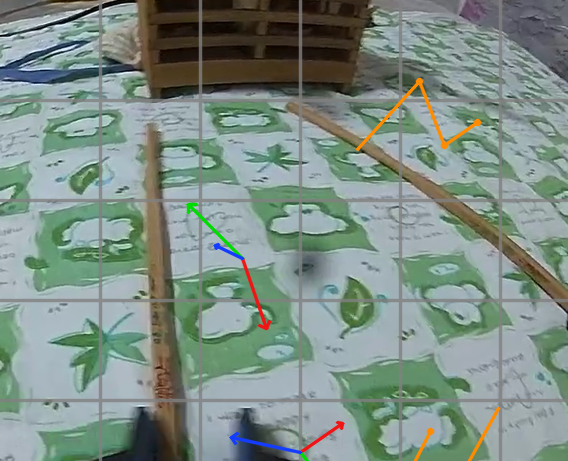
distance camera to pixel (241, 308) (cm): 15.4
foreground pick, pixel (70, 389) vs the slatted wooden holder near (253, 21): pixel (70, 389)
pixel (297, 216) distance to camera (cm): 19.6
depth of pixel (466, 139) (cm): 28.8
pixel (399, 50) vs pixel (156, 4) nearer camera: pixel (156, 4)
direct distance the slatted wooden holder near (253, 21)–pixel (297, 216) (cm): 13.9
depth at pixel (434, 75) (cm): 37.3
